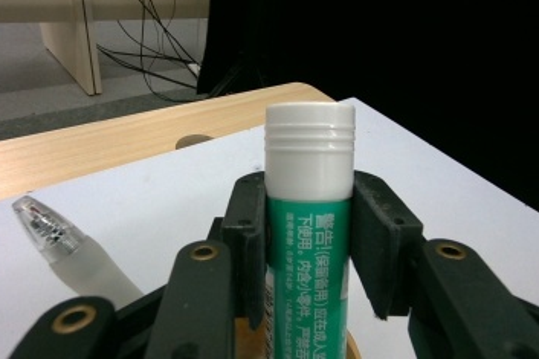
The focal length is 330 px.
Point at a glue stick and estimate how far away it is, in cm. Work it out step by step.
Pixel: (309, 126)
Endpoints: (271, 230), (347, 230)
Size in pixels = 347 - 271 = 76 px
Real size ≈ 1.9 cm
Depth = focal length × real size / size in pixels = 330 × 1.9 / 76 = 8.2 cm
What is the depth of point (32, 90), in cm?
149.1
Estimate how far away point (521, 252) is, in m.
0.306
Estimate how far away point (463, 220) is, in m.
0.324
